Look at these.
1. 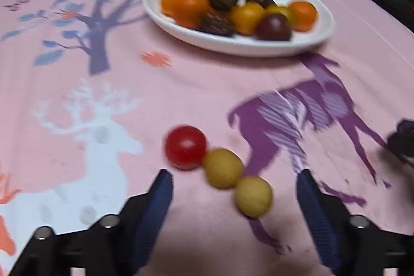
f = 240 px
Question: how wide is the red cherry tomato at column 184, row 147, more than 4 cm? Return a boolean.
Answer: false

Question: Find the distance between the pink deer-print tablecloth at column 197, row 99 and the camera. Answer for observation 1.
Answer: around 20.8 cm

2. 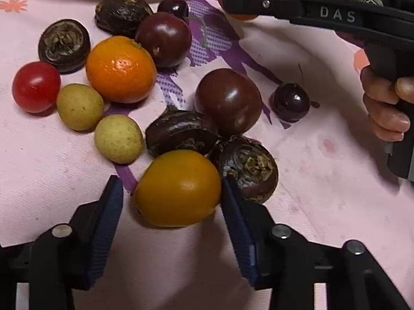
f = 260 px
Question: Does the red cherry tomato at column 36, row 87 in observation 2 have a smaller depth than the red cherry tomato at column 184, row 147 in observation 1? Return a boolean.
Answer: true

